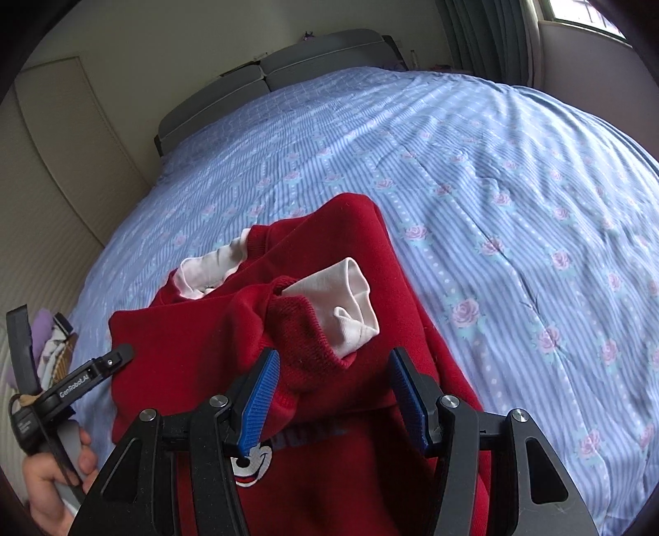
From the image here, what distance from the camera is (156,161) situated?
5.499 feet

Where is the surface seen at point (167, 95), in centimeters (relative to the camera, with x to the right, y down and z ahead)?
(-134.4, -152.0, 129.3)

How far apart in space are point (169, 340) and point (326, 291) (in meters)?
0.136

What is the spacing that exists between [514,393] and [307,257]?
174mm

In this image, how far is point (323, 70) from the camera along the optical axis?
1208 mm

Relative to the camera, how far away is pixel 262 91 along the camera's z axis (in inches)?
50.52

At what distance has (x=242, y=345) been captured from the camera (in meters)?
0.124

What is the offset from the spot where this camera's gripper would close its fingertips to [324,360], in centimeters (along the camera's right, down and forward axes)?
(-0.5, 0.0, -1.2)

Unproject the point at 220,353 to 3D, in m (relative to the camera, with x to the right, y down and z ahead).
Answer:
(-0.068, 0.043, 0.138)

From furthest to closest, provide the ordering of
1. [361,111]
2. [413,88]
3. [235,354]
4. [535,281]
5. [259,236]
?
[413,88]
[361,111]
[259,236]
[535,281]
[235,354]

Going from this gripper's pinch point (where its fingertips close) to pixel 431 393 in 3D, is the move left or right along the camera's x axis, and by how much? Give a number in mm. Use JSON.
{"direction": "right", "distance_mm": 33}

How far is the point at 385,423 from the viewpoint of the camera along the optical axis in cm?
12.9

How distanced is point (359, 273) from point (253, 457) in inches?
5.68

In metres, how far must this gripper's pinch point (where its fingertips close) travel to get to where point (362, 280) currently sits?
0.041

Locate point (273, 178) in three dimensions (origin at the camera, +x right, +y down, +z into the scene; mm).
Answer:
(-91, -159, 356)

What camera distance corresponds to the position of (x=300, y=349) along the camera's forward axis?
0.122 metres

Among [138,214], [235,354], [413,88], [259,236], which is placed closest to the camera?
[235,354]

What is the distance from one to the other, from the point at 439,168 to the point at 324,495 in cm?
32.5

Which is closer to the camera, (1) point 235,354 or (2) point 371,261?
(1) point 235,354

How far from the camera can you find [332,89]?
0.944 meters

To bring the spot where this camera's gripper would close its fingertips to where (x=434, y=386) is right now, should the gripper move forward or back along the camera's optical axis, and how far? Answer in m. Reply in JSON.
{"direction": "back", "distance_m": 0.047}

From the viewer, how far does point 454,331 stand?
0.154m

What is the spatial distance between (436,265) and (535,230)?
0.107 meters

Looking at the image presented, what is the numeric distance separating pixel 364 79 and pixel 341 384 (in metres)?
1.350

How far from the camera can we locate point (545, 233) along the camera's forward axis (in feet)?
0.539

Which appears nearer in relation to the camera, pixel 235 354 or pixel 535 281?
pixel 235 354

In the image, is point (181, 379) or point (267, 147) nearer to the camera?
point (181, 379)
